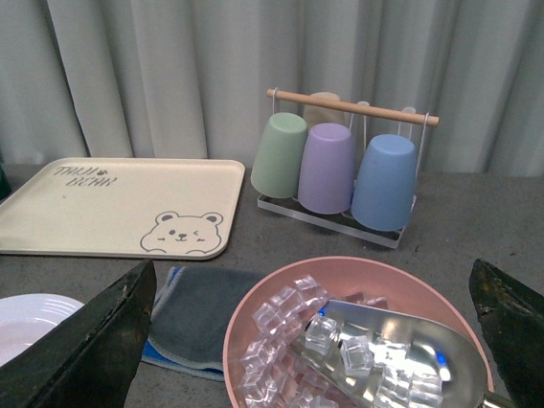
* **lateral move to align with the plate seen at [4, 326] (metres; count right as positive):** -0.298
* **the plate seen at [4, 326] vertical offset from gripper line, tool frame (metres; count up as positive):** -0.265
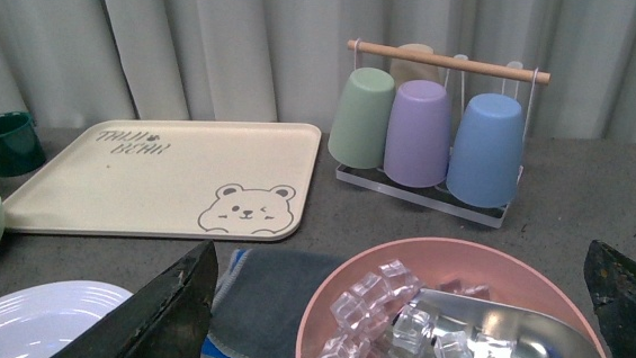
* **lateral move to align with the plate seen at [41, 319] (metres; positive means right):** -0.295
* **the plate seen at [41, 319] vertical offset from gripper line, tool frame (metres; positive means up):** -0.266
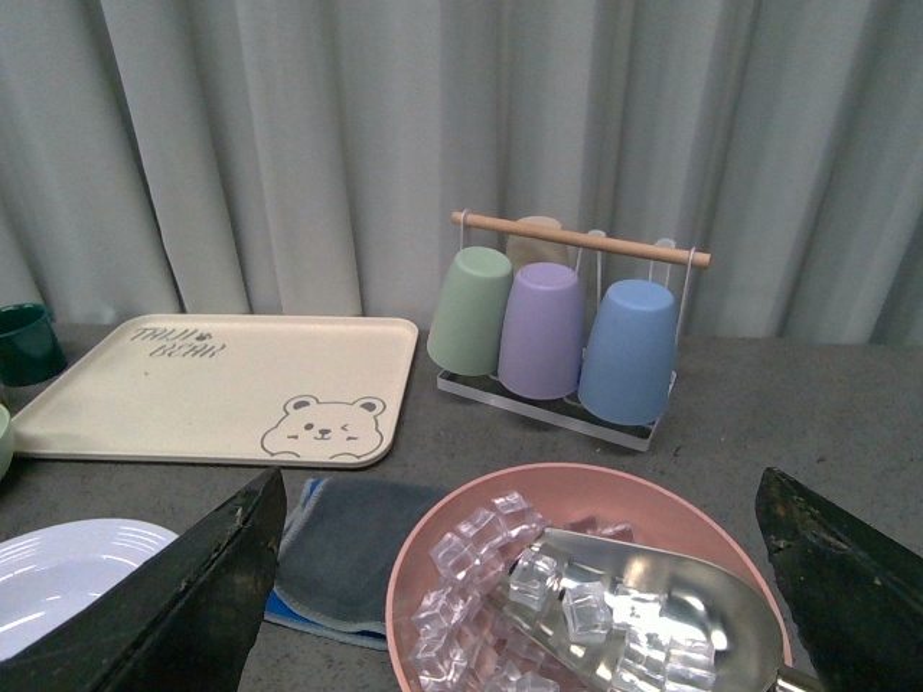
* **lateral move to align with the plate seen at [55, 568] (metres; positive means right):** -0.298
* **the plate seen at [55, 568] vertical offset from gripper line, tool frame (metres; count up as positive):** -0.266
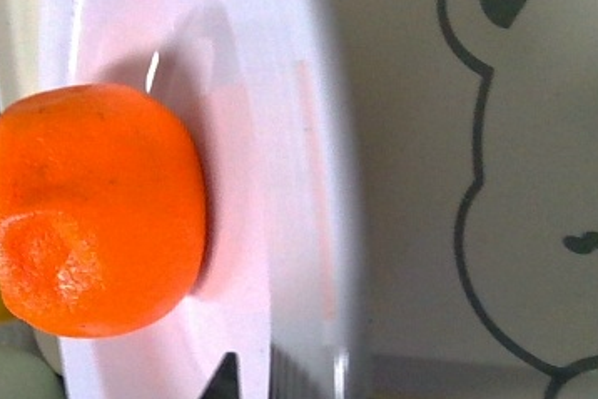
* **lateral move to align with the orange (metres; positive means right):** -0.035
